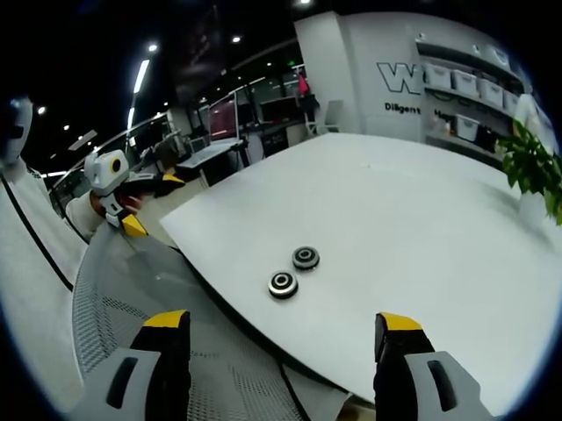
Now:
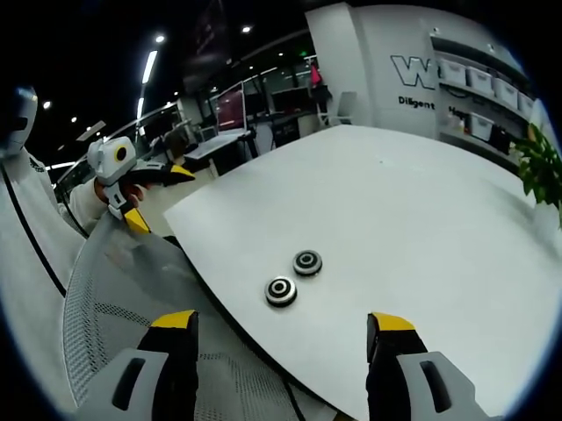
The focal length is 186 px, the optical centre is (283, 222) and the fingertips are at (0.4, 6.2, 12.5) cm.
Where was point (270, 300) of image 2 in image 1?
[272, 292]
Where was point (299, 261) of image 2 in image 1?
[298, 256]
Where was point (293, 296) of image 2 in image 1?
[295, 288]
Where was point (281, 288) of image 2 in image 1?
[283, 281]
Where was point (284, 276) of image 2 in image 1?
[285, 270]
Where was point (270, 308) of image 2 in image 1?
[272, 300]
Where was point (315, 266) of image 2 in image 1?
[313, 260]
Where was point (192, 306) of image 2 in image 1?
[189, 305]
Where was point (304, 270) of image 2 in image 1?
[302, 264]
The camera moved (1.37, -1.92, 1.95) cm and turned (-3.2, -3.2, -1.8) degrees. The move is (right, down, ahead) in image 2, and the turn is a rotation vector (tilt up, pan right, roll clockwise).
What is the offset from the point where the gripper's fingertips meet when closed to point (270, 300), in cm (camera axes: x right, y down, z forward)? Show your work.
Match in image 1: (272, 292)
Lens distortion: small
Corrected for the turn = (272, 292) rotated by (3.2, 3.2, 1.8) degrees = (281, 280)
Shift in y = 280 - 300 = -20 px
Pixels from centre = 280 - 222 = 58 px
Depth = (focal length × move down - pixels from centre × move ahead) / shift = (186 × (-1.92) - 58 × 1.95) / (-20) = (-357.12 - 113.1) / (-20) = -470.22 / (-20) = 23.5 cm
Right of the camera ≈ -1.8 cm
Down from the camera ≈ 10.6 cm
Offset = (right, down, depth) - fingertips = (-1.8, 10.6, 23.5) - (0.4, 6.2, 12.5) = (-2.2, 4.4, 11.0) cm
Between the fingers? no
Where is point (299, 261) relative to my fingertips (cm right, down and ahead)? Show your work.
Match in image 1: (298, 256)
Lens distortion: small
Corrected for the turn = (298, 256) rotated by (3.2, 3.2, 1.8) degrees = (307, 246)
Shift in y = 246 - 261 = -15 px
Pixels from centre = 246 - 222 = 24 px
Depth = (focal length × move down - pixels from centre × move ahead) / shift = (186 × (-1.92) - 24 × 1.95) / (-15) = (-357.12 - 46.8) / (-15) = -403.92 / (-15) = 26.9 cm
Right of the camera ≈ 2.4 cm
Down from the camera ≈ 5.8 cm
Offset = (right, down, depth) - fingertips = (2.4, 5.8, 26.9) - (0.4, 6.2, 12.5) = (2.0, -0.4, 14.4) cm
Between the fingers? no
